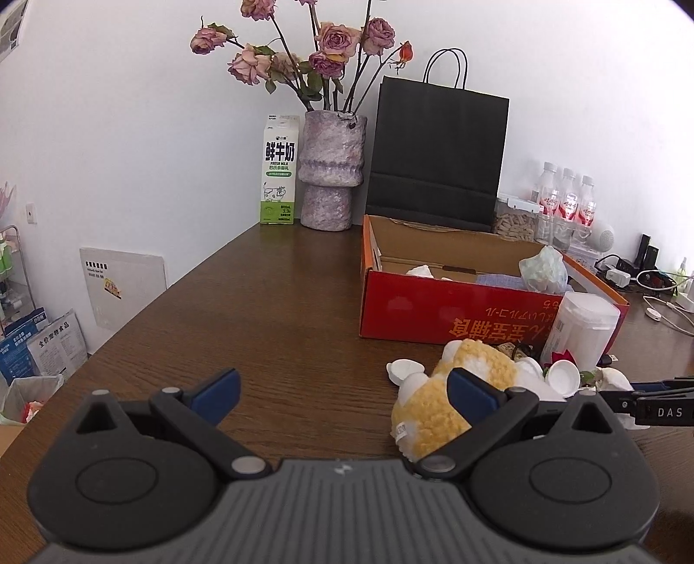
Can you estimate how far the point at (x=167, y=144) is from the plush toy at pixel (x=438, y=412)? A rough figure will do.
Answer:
approximately 89 cm
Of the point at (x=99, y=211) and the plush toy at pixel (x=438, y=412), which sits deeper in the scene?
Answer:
the point at (x=99, y=211)
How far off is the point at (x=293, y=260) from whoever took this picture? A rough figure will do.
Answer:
approximately 49 cm
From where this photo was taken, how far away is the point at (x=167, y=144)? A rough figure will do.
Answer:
approximately 71 cm
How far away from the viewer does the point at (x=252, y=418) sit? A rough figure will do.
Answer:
approximately 21 cm
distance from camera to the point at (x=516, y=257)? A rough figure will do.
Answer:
approximately 49 cm
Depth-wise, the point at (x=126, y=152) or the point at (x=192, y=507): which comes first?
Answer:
the point at (x=192, y=507)
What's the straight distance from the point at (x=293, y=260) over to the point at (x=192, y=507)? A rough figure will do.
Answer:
approximately 46 cm
